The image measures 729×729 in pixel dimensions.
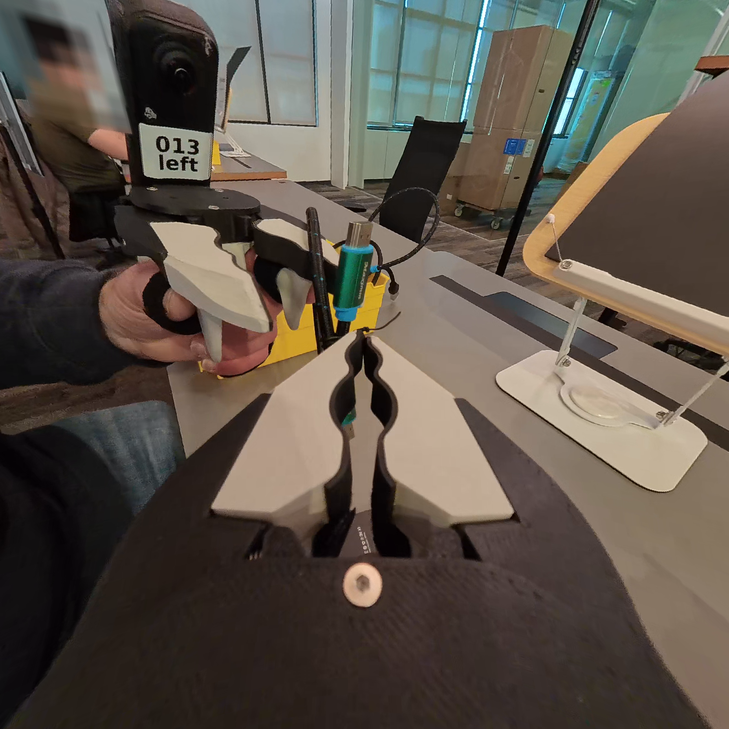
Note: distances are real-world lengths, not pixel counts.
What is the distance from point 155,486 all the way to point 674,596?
49.1cm

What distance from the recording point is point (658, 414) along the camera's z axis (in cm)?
40.6

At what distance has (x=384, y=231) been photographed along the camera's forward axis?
1082 millimetres

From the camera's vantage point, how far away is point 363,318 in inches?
20.33

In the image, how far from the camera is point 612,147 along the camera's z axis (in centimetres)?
40.9

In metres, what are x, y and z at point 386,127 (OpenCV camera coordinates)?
(0.339, -3.619, 4.860)

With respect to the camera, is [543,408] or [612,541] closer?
[612,541]

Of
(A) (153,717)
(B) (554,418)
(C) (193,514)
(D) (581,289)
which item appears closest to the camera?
(A) (153,717)

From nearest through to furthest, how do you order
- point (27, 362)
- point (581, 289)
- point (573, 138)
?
point (27, 362) → point (581, 289) → point (573, 138)

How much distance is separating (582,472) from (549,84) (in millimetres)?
4093

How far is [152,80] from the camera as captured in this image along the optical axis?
15.8 cm

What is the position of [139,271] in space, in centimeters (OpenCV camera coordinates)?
(-14.4, -5.9, 20.2)

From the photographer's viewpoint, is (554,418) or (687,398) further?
(687,398)

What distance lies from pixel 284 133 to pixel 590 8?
13.559ft

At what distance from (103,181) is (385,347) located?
7.327 feet

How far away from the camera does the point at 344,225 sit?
1.085 m

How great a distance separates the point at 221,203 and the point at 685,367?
71.7 centimetres

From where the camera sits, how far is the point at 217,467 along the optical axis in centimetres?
7.2

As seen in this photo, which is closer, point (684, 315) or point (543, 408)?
point (684, 315)

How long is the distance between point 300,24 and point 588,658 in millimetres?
5880

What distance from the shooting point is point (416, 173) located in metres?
1.326

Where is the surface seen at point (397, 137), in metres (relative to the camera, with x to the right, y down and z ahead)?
(0.519, -3.545, 4.984)

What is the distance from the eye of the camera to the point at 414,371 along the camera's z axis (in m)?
0.107
